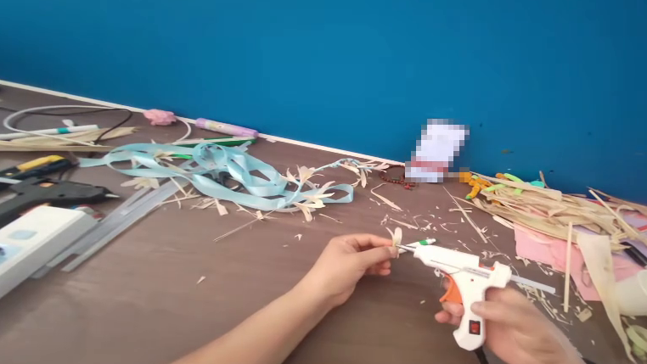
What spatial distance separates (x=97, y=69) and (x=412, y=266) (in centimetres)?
132.0

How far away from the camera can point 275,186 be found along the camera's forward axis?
46.9 cm

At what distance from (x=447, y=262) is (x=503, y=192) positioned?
28.8 cm

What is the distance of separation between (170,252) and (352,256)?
0.230 m

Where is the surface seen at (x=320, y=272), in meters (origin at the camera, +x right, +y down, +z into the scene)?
(0.000, 0.122, 0.291)

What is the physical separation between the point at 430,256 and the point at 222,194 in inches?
12.57

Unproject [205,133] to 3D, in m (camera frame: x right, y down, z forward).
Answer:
(-0.206, -0.121, 0.569)

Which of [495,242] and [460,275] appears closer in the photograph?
[460,275]

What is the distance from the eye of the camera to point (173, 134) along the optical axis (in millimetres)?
566

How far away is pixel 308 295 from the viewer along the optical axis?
0.903 feet

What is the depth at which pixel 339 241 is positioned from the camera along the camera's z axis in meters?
0.322

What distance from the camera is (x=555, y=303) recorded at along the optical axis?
12.74 inches

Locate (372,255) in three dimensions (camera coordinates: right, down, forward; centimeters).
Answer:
(5.3, 10.4, 29.1)

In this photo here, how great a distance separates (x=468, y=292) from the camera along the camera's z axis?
25.9 centimetres

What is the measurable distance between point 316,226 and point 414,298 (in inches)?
7.24

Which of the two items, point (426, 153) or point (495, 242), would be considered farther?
point (426, 153)

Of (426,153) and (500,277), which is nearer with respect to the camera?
(500,277)

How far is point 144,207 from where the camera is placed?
43.9 cm

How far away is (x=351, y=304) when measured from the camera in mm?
350

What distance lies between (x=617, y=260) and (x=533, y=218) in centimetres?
16.0

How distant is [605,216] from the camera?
1.328ft
